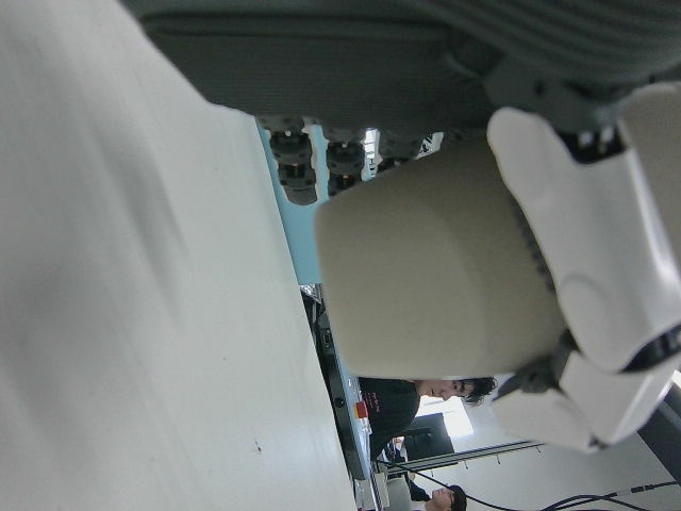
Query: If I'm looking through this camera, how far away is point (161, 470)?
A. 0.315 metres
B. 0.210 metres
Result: B.
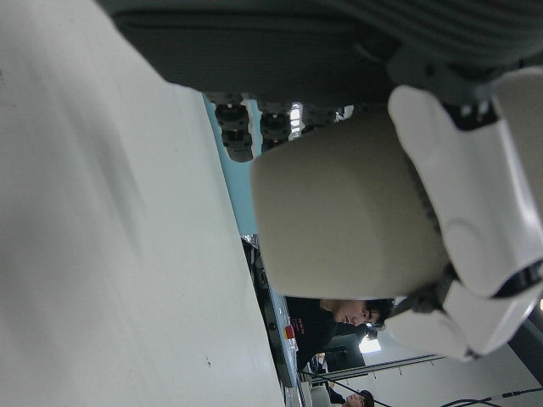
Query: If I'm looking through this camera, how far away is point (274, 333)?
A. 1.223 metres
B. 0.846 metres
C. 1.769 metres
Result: B.
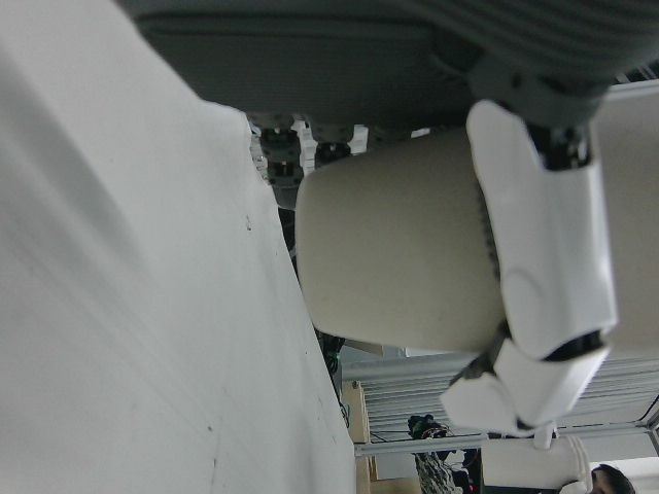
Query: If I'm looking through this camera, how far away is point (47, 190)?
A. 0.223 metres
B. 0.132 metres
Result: A.
